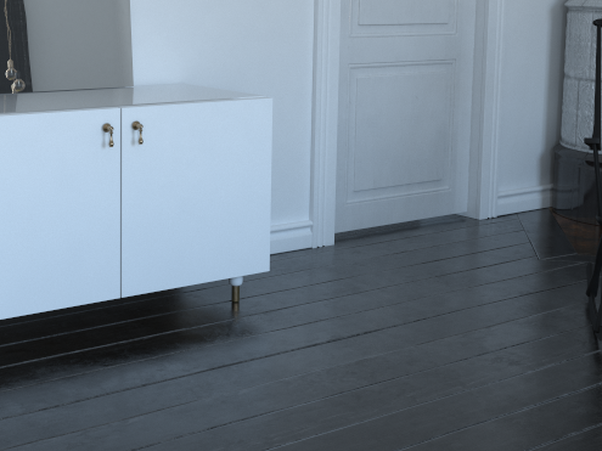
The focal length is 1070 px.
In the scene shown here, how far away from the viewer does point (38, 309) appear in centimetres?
324

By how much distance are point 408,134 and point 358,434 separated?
242 centimetres

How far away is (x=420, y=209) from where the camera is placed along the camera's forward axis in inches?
202

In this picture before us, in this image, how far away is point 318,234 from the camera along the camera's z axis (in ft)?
15.2

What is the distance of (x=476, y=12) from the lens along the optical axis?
512 centimetres

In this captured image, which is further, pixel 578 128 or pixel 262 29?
pixel 578 128

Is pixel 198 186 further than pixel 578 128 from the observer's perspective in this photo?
No

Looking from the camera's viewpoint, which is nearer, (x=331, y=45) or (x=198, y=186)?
(x=198, y=186)

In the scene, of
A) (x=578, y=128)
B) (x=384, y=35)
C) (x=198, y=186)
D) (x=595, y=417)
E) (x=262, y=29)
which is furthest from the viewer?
(x=578, y=128)

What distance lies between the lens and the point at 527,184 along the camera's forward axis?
18.1ft

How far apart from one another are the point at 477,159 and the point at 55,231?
2.59 meters

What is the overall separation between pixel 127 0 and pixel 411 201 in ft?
6.03

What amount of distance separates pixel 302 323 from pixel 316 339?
0.52 feet

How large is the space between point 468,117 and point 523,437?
2629 mm

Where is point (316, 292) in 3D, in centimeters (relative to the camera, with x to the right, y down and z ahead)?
(5, 24, 398)

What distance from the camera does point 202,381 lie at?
3087 millimetres

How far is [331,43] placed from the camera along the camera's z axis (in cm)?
448

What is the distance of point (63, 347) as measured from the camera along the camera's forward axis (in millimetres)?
3307

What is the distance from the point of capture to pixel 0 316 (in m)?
3.16

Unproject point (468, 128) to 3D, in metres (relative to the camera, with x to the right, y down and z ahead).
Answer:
(0.80, -0.47, 5.23)

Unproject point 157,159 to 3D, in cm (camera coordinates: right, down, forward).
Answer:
(-46, -21, 340)

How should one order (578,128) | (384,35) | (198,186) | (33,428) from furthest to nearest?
(578,128) → (384,35) → (198,186) → (33,428)

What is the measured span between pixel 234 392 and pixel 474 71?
2.67 m
